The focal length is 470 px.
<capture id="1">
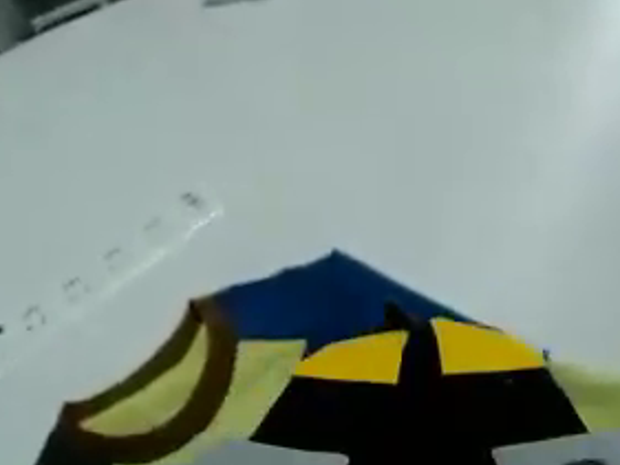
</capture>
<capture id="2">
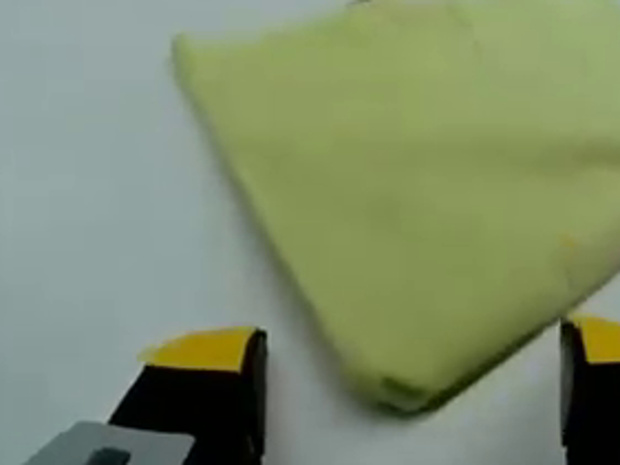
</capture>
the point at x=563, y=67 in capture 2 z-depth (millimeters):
231
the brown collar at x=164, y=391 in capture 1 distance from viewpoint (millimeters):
262
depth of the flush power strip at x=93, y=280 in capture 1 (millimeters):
326
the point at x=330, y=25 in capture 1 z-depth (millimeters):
613
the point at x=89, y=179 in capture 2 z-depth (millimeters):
179
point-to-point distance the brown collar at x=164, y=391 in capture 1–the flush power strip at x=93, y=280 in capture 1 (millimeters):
111
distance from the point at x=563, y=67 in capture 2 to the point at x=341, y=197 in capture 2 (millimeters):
167
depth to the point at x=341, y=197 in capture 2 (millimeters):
172
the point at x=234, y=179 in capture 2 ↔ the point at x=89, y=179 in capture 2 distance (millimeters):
62
